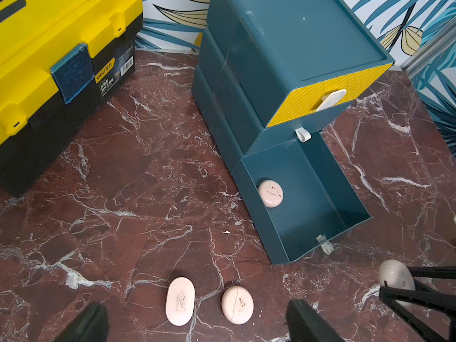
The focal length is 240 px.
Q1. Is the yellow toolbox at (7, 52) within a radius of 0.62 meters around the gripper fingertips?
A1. yes

